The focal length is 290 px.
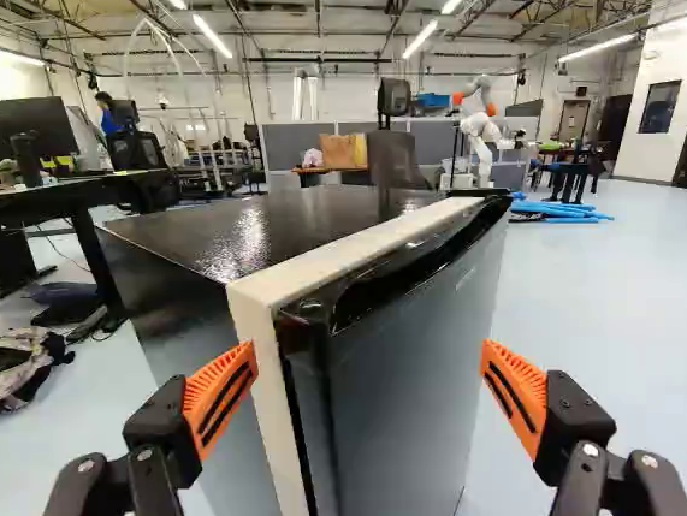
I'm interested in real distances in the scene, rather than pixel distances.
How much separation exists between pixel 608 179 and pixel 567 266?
6422 millimetres

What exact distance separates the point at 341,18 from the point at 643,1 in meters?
6.184

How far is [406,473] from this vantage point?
307 millimetres

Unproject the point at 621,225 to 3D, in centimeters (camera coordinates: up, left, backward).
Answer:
(36.5, -308.7, -291.4)

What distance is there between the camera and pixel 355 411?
0.636 feet

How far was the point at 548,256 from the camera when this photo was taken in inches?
88.91

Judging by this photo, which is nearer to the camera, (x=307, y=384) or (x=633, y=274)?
(x=307, y=384)

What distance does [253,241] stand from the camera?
291 mm

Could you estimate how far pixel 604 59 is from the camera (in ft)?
20.341

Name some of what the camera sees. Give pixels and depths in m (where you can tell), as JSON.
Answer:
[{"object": "door", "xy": [394, 392], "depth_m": 0.238}, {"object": "dark desk", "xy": [117, 188], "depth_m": 1.771}, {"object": "pale band", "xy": [363, 249]}]

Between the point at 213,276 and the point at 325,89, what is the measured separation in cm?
797.8

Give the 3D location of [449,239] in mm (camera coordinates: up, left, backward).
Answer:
(19, -115, -303)

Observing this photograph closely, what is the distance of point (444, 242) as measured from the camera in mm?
293

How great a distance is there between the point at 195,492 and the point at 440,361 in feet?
2.981

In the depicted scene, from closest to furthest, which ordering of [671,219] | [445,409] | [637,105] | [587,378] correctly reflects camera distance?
[445,409]
[587,378]
[671,219]
[637,105]

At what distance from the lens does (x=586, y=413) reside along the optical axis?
101mm

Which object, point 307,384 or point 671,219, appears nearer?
point 307,384

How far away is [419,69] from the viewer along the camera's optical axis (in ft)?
22.247
